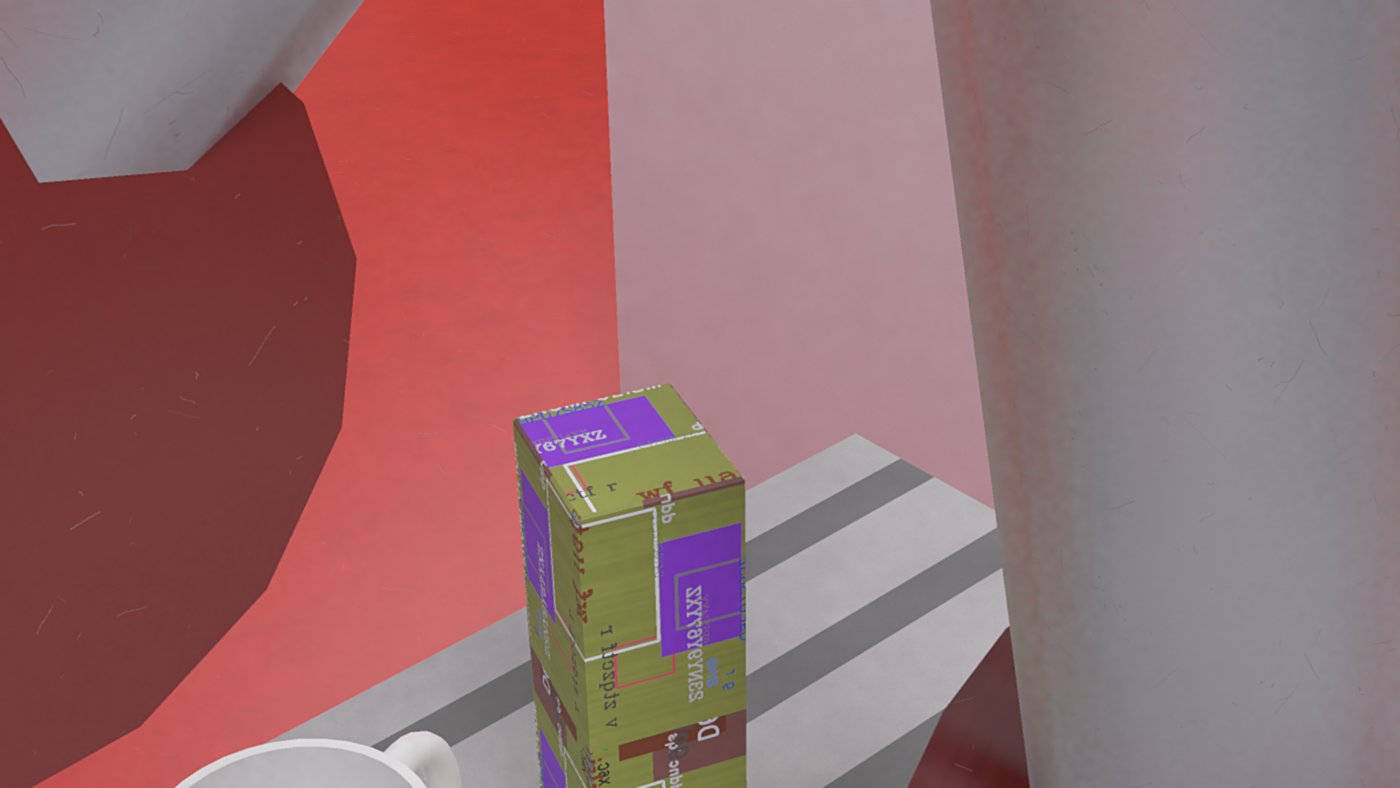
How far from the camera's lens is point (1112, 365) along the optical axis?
0.286 m

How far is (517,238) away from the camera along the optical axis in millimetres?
2774

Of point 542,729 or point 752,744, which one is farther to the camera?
point 752,744

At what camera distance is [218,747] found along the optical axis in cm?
190.9

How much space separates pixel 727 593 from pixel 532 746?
0.689 feet

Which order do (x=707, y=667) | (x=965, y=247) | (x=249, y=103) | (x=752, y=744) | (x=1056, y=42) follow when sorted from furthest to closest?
(x=752, y=744)
(x=707, y=667)
(x=965, y=247)
(x=1056, y=42)
(x=249, y=103)

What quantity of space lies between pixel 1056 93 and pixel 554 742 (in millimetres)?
309

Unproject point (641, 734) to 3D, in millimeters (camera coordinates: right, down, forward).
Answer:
(-14, 82, 498)

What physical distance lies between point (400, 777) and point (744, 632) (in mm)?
106

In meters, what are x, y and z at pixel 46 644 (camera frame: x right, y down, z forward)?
(-0.074, 0.028, 0.233)

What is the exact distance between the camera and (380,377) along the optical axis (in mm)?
2471

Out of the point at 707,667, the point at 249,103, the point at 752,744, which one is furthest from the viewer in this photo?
the point at 752,744

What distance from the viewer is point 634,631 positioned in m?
0.482

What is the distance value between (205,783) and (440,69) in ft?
9.260

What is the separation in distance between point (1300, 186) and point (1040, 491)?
0.075 m

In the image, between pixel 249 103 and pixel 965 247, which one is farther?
pixel 965 247

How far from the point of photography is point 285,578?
213.0cm

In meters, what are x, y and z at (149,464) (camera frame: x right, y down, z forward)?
(-0.063, 0.008, 0.234)

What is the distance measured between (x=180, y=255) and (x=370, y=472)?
2095mm

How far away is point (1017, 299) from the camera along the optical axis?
292mm

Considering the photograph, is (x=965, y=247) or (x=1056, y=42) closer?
(x=1056, y=42)

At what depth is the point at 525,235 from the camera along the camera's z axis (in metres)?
2.781

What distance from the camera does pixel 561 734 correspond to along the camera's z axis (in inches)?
20.46
